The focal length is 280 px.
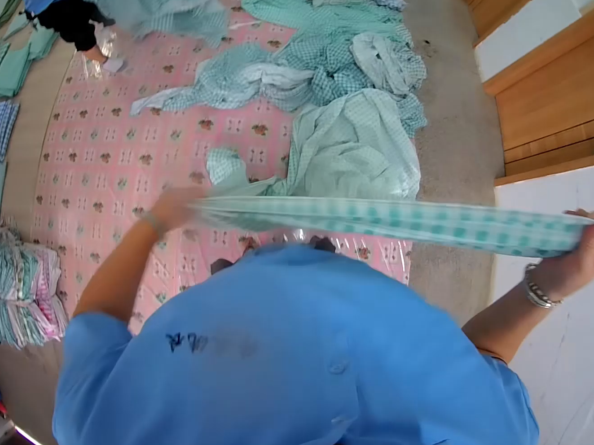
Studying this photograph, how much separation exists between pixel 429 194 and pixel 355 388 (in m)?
1.73

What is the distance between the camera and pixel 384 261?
4.555 ft

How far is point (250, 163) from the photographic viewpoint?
134.1 centimetres

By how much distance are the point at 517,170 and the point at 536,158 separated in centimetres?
20.8

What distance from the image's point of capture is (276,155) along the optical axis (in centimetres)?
135.7

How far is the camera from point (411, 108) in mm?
1336

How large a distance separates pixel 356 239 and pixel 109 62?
6.222 ft

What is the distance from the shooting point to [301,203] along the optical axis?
31.8 cm

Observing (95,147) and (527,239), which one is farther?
(95,147)

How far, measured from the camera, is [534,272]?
0.763 ft

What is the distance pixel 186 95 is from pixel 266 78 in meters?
0.45

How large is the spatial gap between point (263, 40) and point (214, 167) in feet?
2.75

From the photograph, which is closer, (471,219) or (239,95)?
(471,219)

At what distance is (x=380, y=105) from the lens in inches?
49.53

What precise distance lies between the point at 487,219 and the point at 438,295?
1.78 m

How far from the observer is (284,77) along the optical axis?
126.9cm

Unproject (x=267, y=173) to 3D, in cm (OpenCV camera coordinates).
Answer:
(-14.8, -24.3, 134.7)

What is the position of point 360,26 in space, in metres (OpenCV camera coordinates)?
(0.385, -1.204, 1.345)

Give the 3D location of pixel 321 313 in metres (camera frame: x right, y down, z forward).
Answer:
(0.020, 0.075, 0.217)

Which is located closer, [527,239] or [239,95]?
[527,239]

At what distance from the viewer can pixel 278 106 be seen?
1.37m
